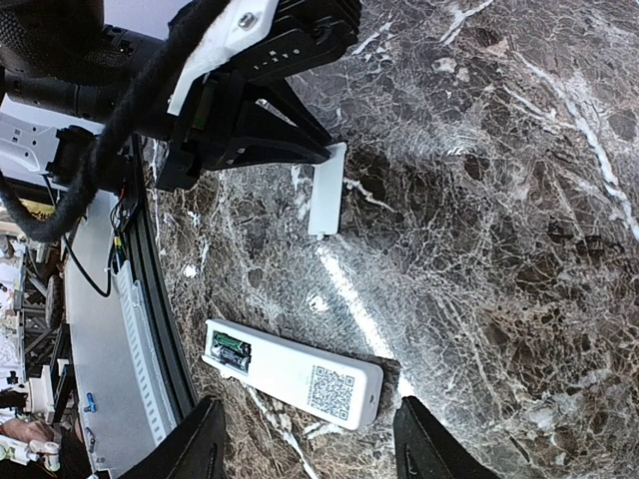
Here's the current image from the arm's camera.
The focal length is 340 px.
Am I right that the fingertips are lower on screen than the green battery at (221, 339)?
Yes.
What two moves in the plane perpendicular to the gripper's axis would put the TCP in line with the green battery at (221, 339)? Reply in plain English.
Move 68 mm left and 85 mm down.
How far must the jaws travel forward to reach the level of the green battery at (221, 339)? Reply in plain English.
I'd say 125 mm.
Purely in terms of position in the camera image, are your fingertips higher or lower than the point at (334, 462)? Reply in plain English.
In the camera image, the fingertips appear higher than the point at (334, 462).
